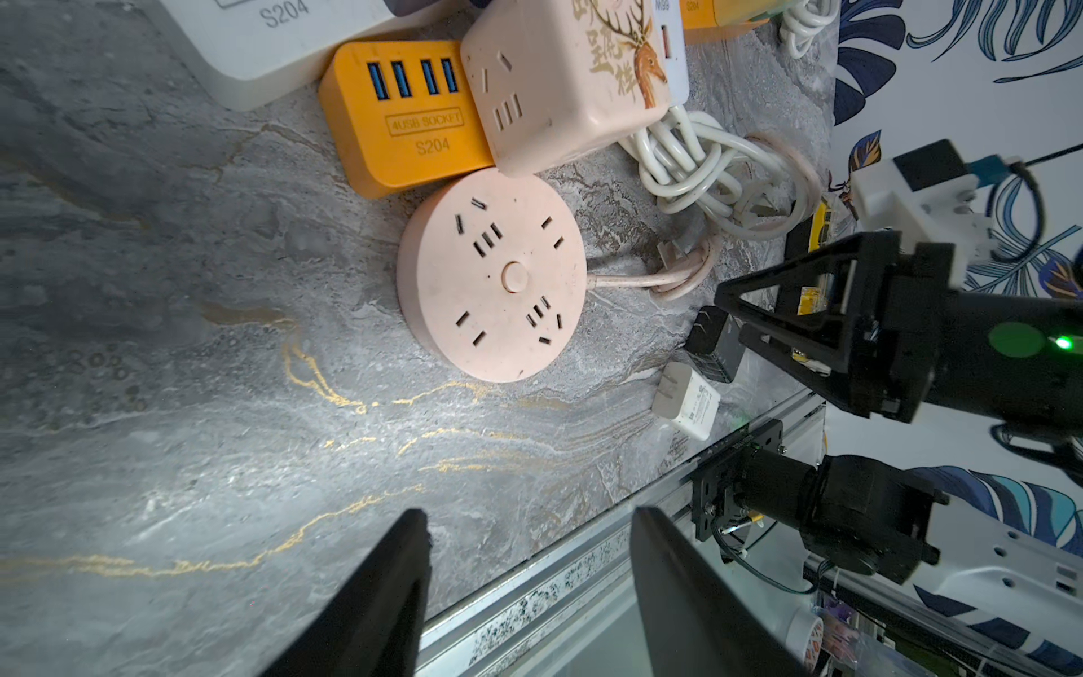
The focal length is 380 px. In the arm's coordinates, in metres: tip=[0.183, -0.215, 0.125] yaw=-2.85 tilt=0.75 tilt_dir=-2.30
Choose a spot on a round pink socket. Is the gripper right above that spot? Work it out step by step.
Round pink socket: pixel (492, 275)
Going straight down, the gripper lands at: (385, 411)
Offset right in the image ≈ 0.045 m
Offset up in the image ≈ 0.062 m
Image right, in the arm's axes = (cos(yaw), sin(yaw)) = (cos(-2.85), sin(-2.85)) = (-0.958, -0.287)
Image up, in the arm's axes = (-sin(yaw), cos(yaw)) = (0.287, -0.958)
Move = offset right × image right + offset up × image up = 0.045 × (-0.958, -0.287) + 0.062 × (0.287, -0.958) = (-0.025, -0.072) m
Target = tip + move = (0.183, -0.215) + (-0.025, -0.072) = (0.158, -0.287) m
Length of the move = √((-0.025)² + (-0.072)²) = 0.076 m
Lined up (within 0.02 m)? 0.076 ≥ 0.02, so no
